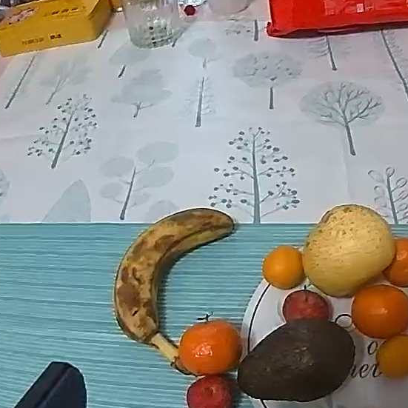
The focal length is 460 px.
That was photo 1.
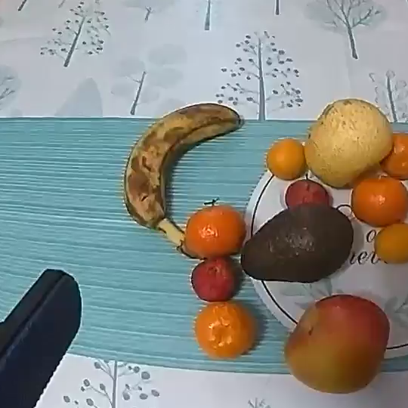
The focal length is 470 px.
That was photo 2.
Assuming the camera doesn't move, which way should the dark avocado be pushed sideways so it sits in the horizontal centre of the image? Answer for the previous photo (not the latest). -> left
